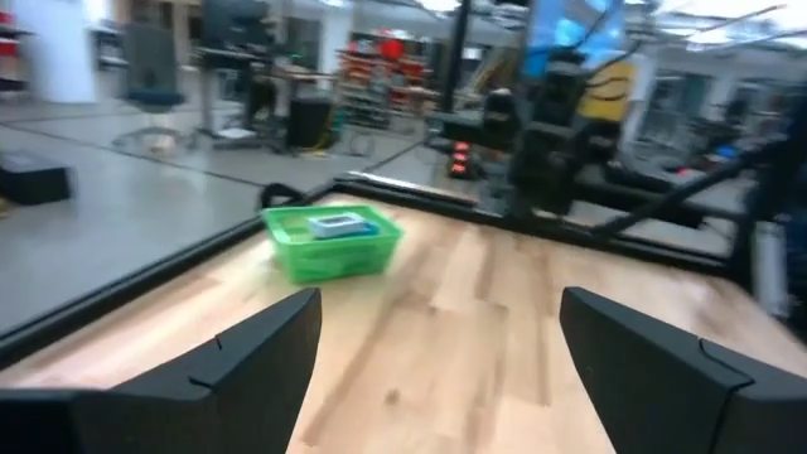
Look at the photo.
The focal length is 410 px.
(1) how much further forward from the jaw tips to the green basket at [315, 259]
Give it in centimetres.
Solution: 33 centimetres.
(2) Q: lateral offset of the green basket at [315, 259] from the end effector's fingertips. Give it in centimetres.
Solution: Left: 12 centimetres.
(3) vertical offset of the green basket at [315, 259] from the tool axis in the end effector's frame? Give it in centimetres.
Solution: Down: 14 centimetres.
